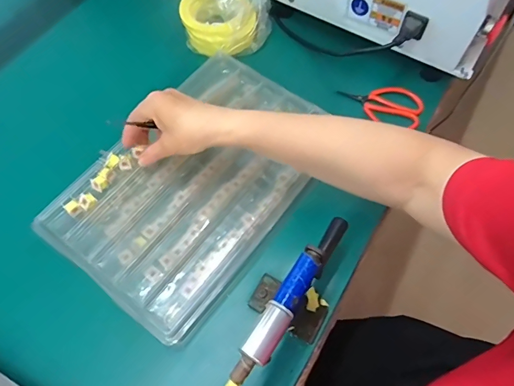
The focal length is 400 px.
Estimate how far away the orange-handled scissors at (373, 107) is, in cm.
56.3
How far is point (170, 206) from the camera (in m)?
0.462
